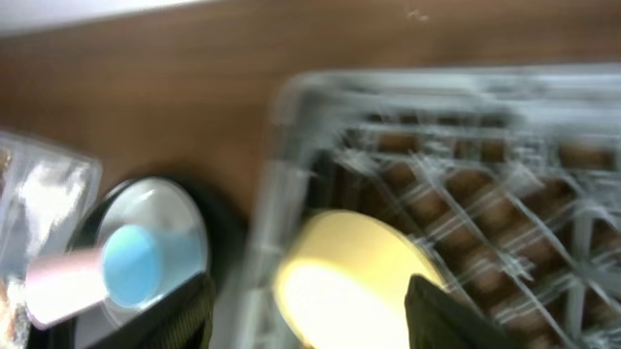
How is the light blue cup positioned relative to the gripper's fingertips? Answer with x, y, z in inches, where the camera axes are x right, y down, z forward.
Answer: [-6.0, 2.0, 8.3]
